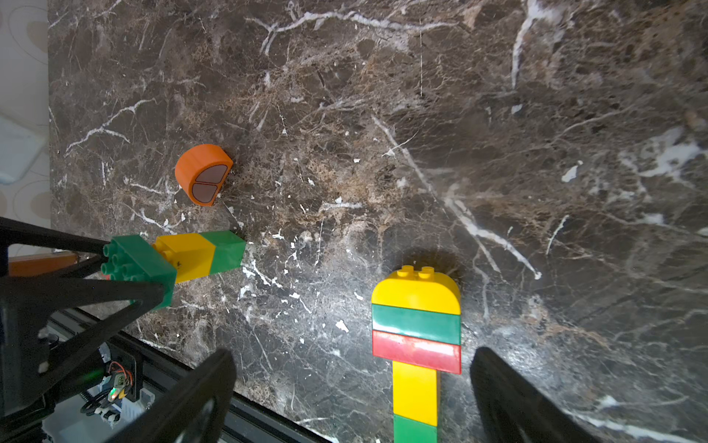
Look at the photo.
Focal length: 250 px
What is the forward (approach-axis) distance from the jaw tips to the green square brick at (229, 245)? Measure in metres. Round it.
0.17
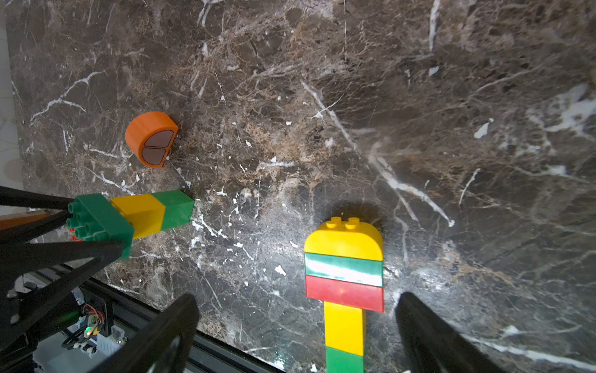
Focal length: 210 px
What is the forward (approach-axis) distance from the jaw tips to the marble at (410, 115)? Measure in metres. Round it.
0.11
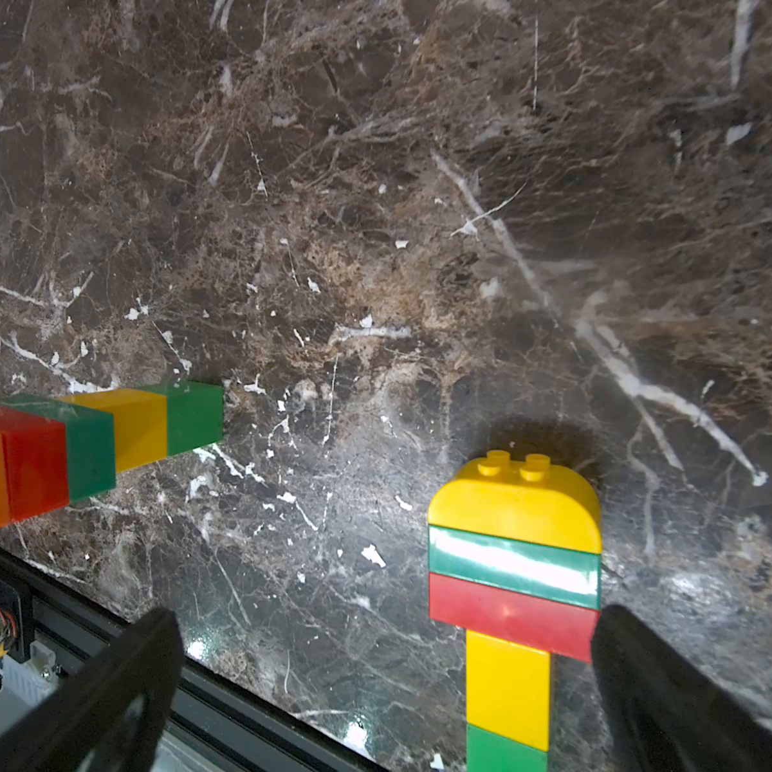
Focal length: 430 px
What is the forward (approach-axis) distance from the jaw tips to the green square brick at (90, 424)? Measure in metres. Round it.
0.09
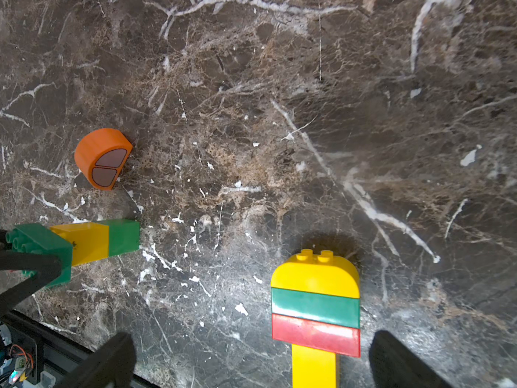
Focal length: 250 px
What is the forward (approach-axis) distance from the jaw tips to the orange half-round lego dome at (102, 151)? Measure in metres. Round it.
0.20
